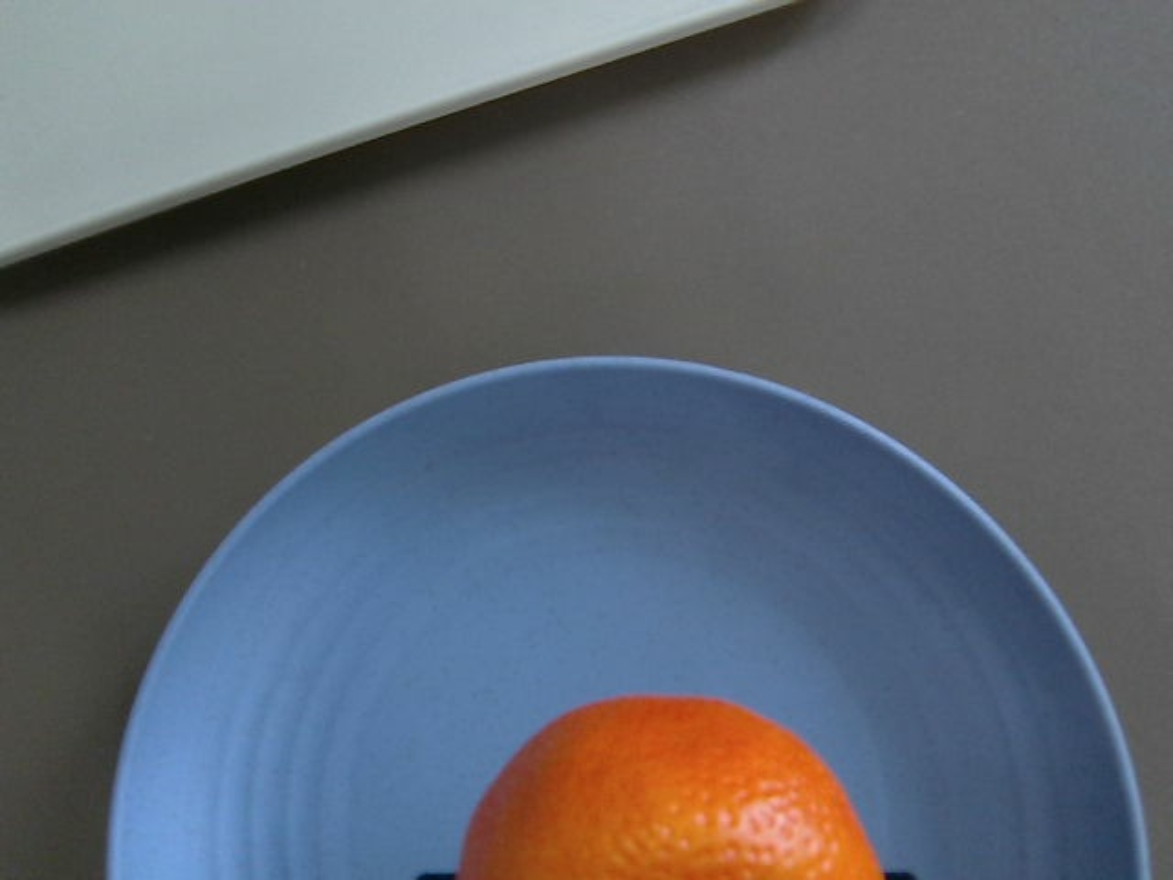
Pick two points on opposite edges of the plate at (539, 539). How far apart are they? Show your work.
True size: about 21.0 cm
Edges: (175, 618), (1067, 618)
Apparent size = 1067 - 175 = 892 px
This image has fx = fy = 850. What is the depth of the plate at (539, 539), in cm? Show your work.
Distance from the camera = focal length * true size / apparent size = 850 * 21.0 / 892 = 20.0 cm
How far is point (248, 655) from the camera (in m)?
0.210
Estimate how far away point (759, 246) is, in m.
0.230
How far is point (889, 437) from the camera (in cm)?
22.3
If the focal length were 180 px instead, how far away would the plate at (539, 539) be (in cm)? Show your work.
Distance from the camera = focal length * true size / apparent size = 180 * 21.0 / 892 = 4.2 cm
